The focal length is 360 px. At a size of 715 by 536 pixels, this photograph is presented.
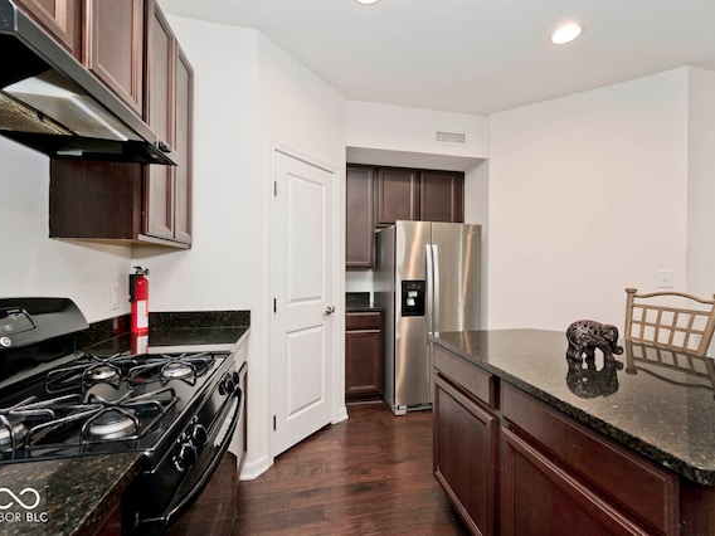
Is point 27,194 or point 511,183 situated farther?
point 511,183

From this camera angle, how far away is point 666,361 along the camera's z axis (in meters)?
1.27

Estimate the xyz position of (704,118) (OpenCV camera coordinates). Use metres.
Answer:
(2.57, -1.10, 2.53)

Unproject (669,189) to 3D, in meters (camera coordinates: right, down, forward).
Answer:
(2.30, -0.58, 2.53)

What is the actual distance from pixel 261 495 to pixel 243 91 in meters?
2.32

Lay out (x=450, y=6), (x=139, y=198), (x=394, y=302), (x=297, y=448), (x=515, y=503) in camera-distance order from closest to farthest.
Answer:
(x=515, y=503), (x=139, y=198), (x=450, y=6), (x=297, y=448), (x=394, y=302)

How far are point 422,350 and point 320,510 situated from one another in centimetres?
159

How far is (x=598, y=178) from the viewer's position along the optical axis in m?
2.82

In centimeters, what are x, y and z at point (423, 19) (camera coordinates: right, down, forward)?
(40, -148, 211)

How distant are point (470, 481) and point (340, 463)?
3.43 ft

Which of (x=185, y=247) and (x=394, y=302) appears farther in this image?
(x=394, y=302)

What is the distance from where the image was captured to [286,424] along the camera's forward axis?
7.80 feet

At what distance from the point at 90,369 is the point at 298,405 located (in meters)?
1.52

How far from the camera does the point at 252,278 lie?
219 centimetres

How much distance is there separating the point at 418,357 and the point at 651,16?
279cm

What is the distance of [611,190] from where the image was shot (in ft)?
9.07

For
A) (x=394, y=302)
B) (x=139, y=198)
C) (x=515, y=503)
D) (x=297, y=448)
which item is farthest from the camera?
(x=394, y=302)

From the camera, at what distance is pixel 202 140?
2160mm

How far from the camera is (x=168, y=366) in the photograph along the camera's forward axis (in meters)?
1.23

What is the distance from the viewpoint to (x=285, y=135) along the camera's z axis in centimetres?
240

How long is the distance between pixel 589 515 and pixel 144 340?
1.92 metres

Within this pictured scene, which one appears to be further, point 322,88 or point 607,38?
point 322,88

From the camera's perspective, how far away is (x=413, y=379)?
311 cm
